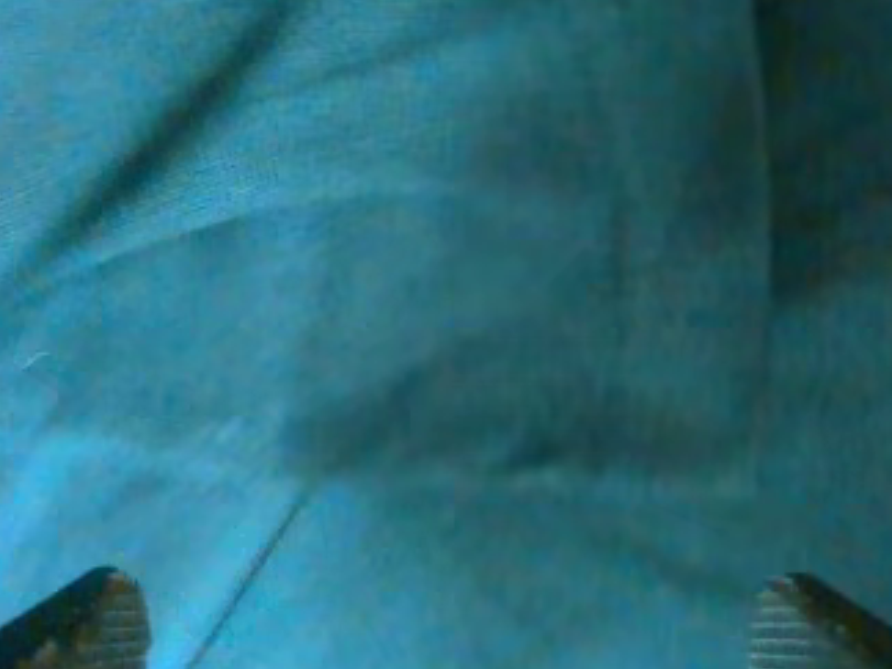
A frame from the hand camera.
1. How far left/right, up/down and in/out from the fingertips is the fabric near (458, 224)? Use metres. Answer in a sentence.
To bring the fingertips to the fabric, the gripper must move 0.002 m right, 0.024 m up and 0.057 m forward.
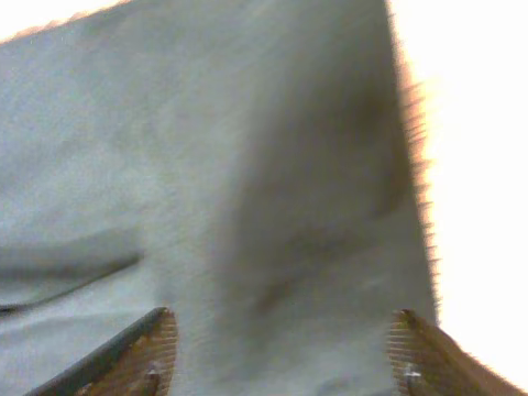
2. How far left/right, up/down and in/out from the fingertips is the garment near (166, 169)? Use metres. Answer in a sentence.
To bring the fingertips to the garment, the gripper must move 0.050 m left, 0.017 m up and 0.074 m forward.
